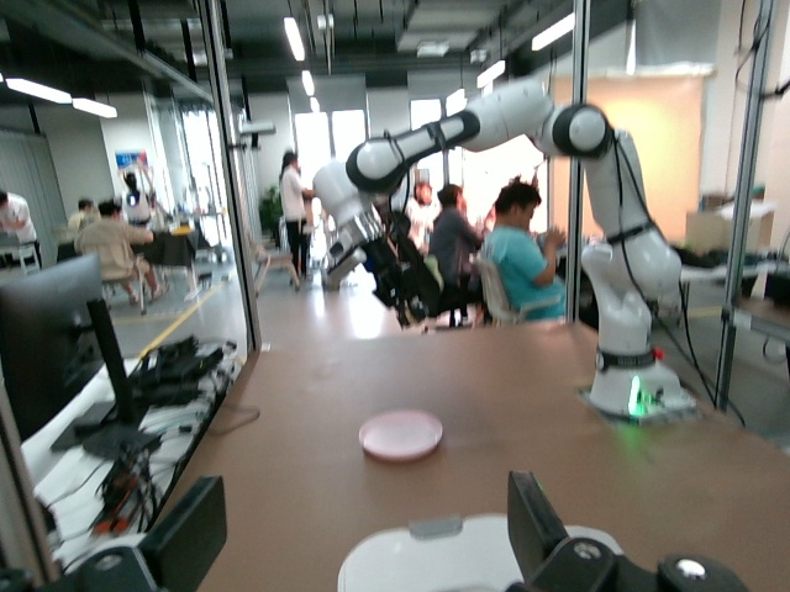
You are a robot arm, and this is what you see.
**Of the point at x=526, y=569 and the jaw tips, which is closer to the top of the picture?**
The jaw tips are closer to the top edge than the point at x=526, y=569.

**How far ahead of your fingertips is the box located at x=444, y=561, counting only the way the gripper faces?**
About 334 mm.

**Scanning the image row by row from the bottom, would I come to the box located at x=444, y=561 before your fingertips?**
Yes.

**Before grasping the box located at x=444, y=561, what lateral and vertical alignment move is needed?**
Approximately 60 mm right and 253 mm down.

